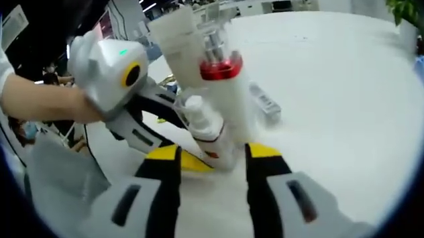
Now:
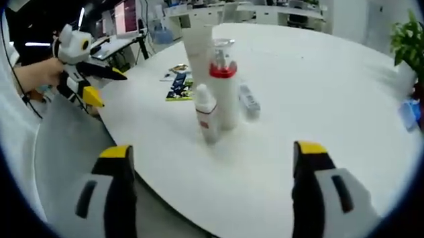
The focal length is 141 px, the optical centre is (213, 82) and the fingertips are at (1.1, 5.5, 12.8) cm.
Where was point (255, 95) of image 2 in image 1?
[268, 94]
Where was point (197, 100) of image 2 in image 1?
[193, 125]
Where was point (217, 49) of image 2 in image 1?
[206, 35]
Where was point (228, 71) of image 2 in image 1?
[230, 66]
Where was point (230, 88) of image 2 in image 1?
[237, 91]
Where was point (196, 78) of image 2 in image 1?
[185, 88]
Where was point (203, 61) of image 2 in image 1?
[189, 60]
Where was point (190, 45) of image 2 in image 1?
[165, 42]
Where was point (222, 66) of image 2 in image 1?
[219, 60]
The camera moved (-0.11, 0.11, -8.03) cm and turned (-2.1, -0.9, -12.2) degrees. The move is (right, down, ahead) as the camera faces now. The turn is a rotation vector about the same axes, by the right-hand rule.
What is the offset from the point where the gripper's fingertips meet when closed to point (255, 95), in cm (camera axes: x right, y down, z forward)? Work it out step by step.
Match in image 1: (268, 94)
Lens distortion: too large to triangulate
Estimated depth ≈ 33.6 cm
Right of the camera ≈ 10.3 cm
Down from the camera ≈ 3.2 cm
From the fingertips = (right, down, depth) - fingertips = (10.3, 3.2, 33.6) - (1.1, 5.5, 12.8) = (9.2, -2.3, 20.8) cm
If I closed now, would that point be between the fingertips? no
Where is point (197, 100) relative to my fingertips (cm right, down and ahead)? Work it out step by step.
Match in image 1: (193, 125)
Lens distortion: small
With the camera's turn undone = (193, 125) rotated by (2.1, 0.9, 12.2) degrees = (187, 114)
Disparity in y = 114 - 100 = 14 px
Pixels from centre = 114 - 82 = 32 px
Depth = (focal length × move down - pixels from centre × move ahead) / disparity = (141 × 0.11 - 32 × (-8.03)) / 14 = (15.51 - (-256.96)) / 14 = 272.47 / 14 = 19.5 cm
Right of the camera = (x - centre x) × depth / focal length = (197 - 213) × 19.5 / 141 = -2.2 cm
Down from the camera = (y - centre y) × depth / focal length = (100 - 82) × 19.5 / 141 = 2.5 cm
From the fingertips = (right, down, depth) - fingertips = (-2.2, 2.5, 19.5) - (1.1, 5.5, 12.8) = (-3.3, -3.0, 6.7) cm
If I closed now, would that point be between the fingertips? no
